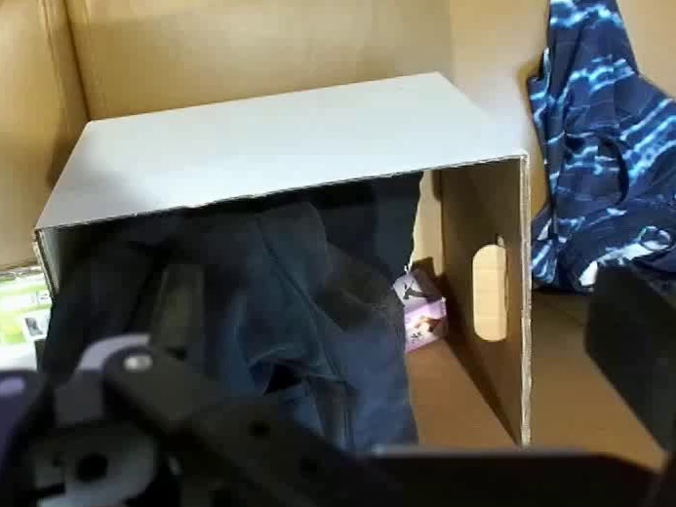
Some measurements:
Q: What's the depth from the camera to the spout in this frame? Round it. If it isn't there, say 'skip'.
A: skip
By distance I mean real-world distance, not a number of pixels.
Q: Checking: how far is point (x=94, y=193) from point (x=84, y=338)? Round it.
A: 12 cm
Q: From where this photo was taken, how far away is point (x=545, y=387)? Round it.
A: 86 cm
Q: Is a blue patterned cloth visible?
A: yep
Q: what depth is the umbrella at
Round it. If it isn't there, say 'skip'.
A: skip
